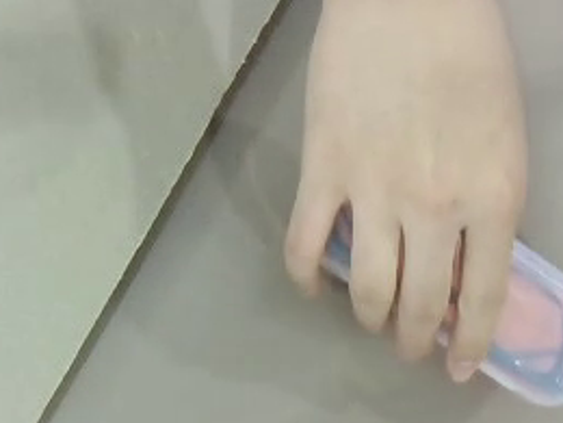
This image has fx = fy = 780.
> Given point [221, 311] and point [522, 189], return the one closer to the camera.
point [522, 189]
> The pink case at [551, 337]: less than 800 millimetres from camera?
yes
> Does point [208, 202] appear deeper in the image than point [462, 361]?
yes
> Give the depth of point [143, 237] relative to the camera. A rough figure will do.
roughly 367 millimetres
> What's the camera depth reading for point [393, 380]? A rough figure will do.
roughly 394 millimetres
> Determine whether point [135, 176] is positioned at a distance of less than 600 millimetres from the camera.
yes
